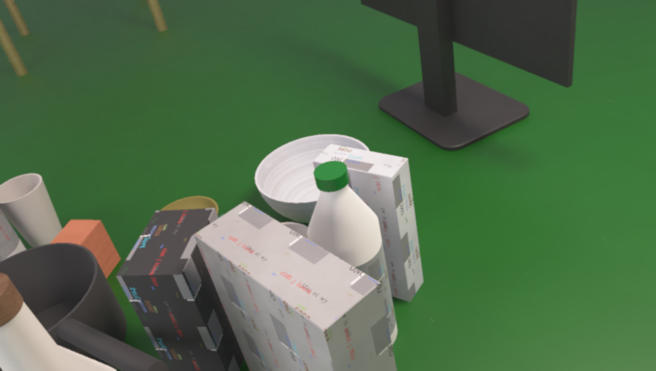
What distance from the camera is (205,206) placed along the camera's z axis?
2.828ft

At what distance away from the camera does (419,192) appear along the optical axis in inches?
32.53

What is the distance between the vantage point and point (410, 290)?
0.660m

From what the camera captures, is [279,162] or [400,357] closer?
[400,357]

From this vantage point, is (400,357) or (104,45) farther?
(104,45)

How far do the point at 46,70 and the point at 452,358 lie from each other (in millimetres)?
1352

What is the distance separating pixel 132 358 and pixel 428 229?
39.9cm

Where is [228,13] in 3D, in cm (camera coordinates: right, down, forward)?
(-27.6, -47.7, 163.9)

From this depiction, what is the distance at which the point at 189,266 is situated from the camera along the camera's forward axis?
1.752ft

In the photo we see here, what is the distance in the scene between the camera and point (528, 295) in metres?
0.643

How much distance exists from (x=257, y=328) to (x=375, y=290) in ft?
0.448

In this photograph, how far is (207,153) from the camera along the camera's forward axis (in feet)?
3.367

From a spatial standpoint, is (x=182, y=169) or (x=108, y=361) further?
(x=182, y=169)

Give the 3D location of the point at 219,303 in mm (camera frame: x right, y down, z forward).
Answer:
(-109, 118, 591)

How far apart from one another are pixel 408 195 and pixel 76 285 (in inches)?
17.61

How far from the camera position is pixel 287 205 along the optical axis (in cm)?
75.1

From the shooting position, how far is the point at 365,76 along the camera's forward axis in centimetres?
115.9
